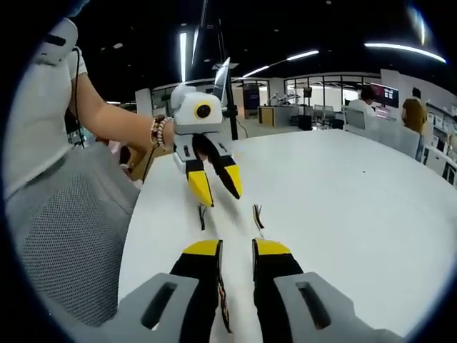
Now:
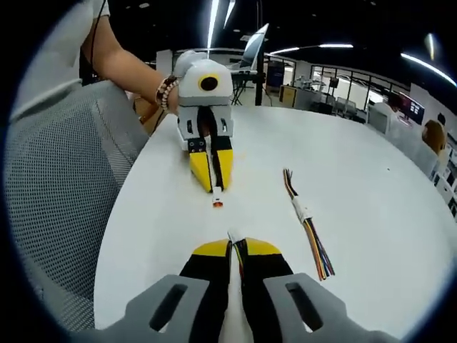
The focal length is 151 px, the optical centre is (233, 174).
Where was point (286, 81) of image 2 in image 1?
[262, 101]
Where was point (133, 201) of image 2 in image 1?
[137, 250]
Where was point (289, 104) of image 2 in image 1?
[269, 124]
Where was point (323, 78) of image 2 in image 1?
[297, 91]
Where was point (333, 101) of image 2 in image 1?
[311, 110]
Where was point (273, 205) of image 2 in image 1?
[244, 239]
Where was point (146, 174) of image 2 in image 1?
[143, 226]
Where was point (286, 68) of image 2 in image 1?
[261, 89]
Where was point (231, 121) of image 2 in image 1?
moved
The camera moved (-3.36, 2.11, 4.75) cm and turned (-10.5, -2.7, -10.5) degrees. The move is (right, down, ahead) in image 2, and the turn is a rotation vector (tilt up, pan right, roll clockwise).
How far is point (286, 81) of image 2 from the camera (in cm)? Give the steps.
Same point in image 1: (262, 101)
Lens distortion: too large to triangulate
Depth ≈ 520.2 cm
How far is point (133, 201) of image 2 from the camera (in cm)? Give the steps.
Same point in image 1: (137, 250)
Lens distortion: too large to triangulate
Depth ≈ 15.5 cm
